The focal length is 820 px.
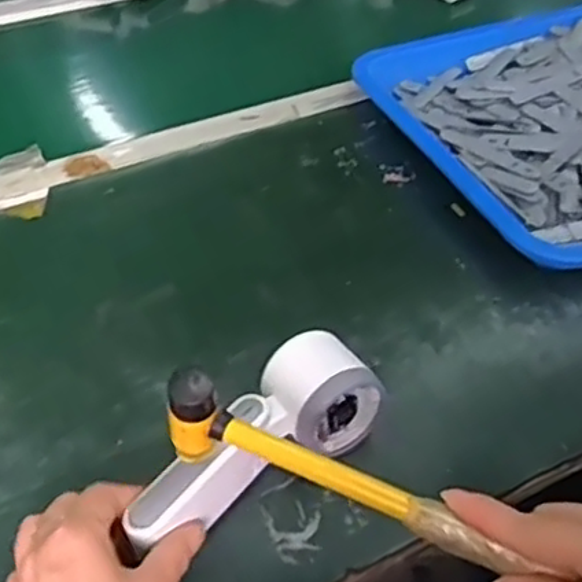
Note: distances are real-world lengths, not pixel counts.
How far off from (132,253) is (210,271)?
0.064 meters

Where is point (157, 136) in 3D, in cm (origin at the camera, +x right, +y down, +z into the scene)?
(-12.2, -14.1, 73.8)

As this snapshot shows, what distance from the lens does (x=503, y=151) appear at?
67.8 centimetres

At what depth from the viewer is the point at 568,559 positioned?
0.352m

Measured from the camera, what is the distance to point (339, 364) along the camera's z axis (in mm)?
493

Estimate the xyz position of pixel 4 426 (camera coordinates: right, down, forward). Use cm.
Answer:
(-17.8, 8.3, 51.5)

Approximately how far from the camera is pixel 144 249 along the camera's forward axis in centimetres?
63.3

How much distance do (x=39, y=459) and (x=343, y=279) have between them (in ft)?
0.811

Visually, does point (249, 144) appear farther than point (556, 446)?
Yes

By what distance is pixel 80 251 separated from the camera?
0.631 metres

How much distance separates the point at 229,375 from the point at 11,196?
271 millimetres

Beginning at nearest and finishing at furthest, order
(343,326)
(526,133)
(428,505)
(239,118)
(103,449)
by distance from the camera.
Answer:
(428,505) → (103,449) → (343,326) → (526,133) → (239,118)

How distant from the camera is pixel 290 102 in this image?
79.2 cm

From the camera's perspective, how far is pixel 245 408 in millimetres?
465

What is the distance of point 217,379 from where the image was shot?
0.536 m

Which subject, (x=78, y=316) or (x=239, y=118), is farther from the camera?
(x=239, y=118)

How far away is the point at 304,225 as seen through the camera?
66.1 cm

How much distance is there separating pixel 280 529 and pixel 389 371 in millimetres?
132

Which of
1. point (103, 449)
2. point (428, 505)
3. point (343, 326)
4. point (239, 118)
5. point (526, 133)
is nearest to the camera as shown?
point (428, 505)

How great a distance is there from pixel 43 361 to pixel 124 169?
0.677 feet

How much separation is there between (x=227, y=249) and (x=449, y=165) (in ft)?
0.628

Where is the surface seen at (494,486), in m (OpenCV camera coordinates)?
(0.121, 0.115, 0.495)

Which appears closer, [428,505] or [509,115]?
[428,505]
